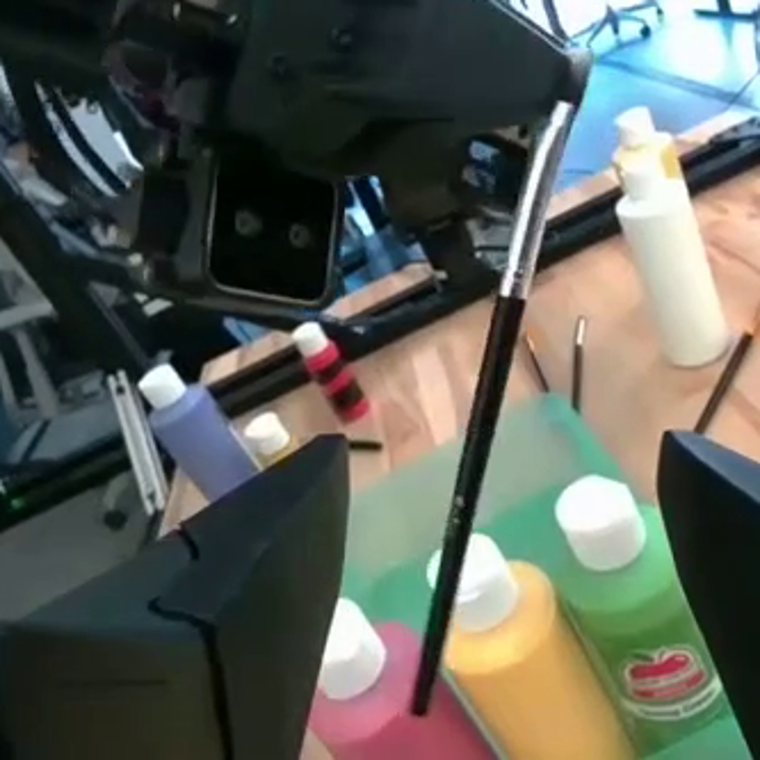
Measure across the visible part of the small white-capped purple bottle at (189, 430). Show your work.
Physical span ≈ 4.8 cm
Edge pixels: (165, 447), (220, 411)
Apparent span = √((220 - 165)² + (447 - 411)²) = 66 px
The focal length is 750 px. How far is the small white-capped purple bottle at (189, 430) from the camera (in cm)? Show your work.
Distance from the camera = focal length · physical span / apparent span = 750 · 4.8 / 66 = 54.5 cm
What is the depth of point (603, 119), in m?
3.72
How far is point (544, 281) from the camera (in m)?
0.78
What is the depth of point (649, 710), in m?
0.28
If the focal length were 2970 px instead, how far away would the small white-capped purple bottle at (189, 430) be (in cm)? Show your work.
Distance from the camera = focal length · physical span / apparent span = 2970 · 4.8 / 66 = 216.0 cm
